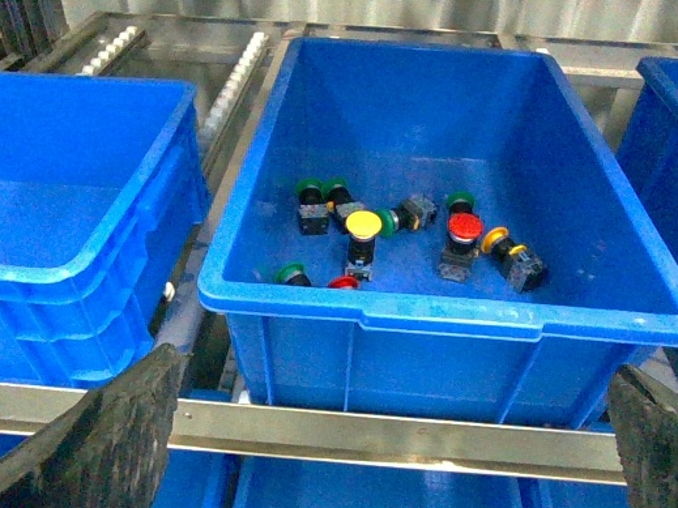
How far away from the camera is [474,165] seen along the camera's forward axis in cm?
78.7

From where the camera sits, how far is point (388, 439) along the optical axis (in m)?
0.460

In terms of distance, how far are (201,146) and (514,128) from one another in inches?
18.28

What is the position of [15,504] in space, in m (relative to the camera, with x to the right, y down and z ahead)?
(-0.040, 0.031, 0.064)

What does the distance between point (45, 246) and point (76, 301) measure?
0.923ft

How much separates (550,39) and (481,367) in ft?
3.252

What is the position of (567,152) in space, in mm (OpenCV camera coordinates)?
(254, -113, 574)

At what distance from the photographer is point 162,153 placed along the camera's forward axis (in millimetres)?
499

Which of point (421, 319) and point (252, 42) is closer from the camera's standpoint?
point (421, 319)

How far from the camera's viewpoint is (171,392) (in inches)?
3.79

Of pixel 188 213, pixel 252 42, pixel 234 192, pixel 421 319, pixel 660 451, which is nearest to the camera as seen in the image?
pixel 660 451

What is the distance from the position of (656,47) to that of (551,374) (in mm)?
1038

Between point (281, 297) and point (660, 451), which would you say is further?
point (281, 297)

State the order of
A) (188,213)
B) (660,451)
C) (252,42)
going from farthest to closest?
(252,42) → (188,213) → (660,451)

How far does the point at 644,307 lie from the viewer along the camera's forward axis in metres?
0.405

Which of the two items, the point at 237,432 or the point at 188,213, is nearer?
the point at 237,432

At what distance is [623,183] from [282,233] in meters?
0.357

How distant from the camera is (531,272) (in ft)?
1.896

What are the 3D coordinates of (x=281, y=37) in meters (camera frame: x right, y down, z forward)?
(-0.124, -0.466, 1.116)

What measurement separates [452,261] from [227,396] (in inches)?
11.27

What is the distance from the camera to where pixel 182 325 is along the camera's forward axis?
50.8 centimetres

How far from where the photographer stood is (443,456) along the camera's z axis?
0.466 meters

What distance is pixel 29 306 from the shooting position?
38.3 cm
